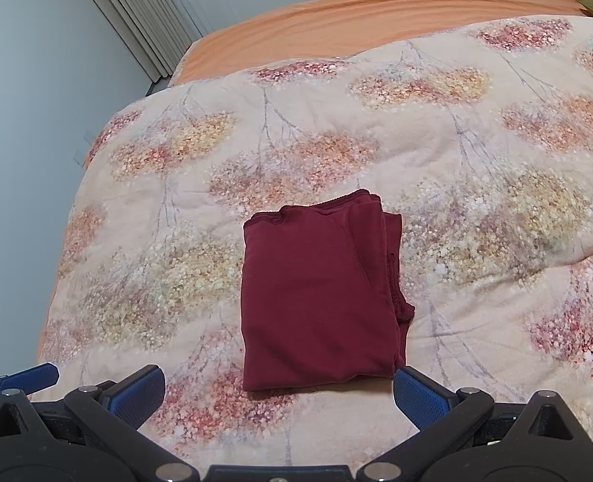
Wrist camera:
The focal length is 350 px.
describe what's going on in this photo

a folded dark red piece of fabric, probably a garment, lies on a bed covered with a pale, tree-and-blossom patterned quilt. an orange sheet shows at the far edge, with a plain wall and what looks like a curtain at the upper left. black gripper fingers with blue pads reach in from the bottom.

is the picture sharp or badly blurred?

fairly sharp, slightly grainy

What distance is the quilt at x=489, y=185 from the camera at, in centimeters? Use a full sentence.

The image puts the quilt at x=489, y=185 at a depth of 47.8 centimetres.

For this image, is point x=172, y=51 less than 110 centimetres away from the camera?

no

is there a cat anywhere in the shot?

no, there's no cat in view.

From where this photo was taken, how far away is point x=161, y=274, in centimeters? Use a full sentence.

The range from the camera to point x=161, y=274 is 55.5 centimetres.

